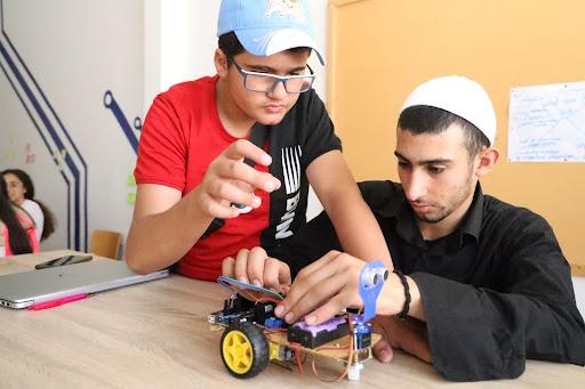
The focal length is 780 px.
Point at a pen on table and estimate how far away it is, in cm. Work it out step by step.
Position in the image: (57, 301)
Endpoints: (29, 308), (86, 294)
Span in pixels = √((86 - 29)² + (308 - 294)²) = 59 px
Physical span ≈ 9.8 cm
Distance = focal length × physical span / span in pixels = 780 × 9.8 / 59 = 129.6 cm
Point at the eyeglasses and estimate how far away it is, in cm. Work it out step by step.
Position in the image: (274, 80)
Endpoints: (243, 79), (312, 83)
Span in pixels = √((312 - 243)² + (83 - 79)²) = 69 px
Physical span ≈ 11.6 cm
Distance = focal length × physical span / span in pixels = 780 × 11.6 / 69 = 131.1 cm
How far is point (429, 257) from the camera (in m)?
1.416
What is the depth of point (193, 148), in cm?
144.8
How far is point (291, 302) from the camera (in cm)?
106.6
